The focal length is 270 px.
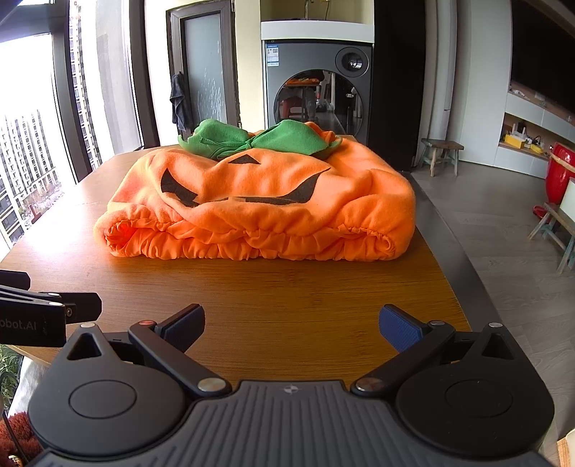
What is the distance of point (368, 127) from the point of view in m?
1.542

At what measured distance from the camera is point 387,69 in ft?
4.293

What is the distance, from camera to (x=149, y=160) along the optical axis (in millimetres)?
347

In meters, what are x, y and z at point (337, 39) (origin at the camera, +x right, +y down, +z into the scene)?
(0.276, -1.203, 1.207)

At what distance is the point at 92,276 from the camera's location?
0.756 feet

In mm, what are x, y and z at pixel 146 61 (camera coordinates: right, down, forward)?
(-979, -1248, 1307)

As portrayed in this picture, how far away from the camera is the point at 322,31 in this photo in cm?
118.3

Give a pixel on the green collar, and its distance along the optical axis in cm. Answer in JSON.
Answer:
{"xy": [252, 142], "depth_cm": 41.9}

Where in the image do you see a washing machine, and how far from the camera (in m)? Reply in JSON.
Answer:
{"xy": [316, 86], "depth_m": 1.391}

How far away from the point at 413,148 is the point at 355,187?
1720 mm

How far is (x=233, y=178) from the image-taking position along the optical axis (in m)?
0.332

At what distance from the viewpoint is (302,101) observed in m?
1.452

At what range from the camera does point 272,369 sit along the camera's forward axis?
164 millimetres

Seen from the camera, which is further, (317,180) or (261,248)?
(317,180)

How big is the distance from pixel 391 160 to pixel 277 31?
1.130 m

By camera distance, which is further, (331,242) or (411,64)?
(411,64)

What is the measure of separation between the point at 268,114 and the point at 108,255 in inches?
58.69

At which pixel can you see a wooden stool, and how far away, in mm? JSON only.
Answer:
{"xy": [442, 155], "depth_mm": 1810}

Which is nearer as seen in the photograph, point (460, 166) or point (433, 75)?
point (433, 75)

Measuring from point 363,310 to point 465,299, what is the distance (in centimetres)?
92.6
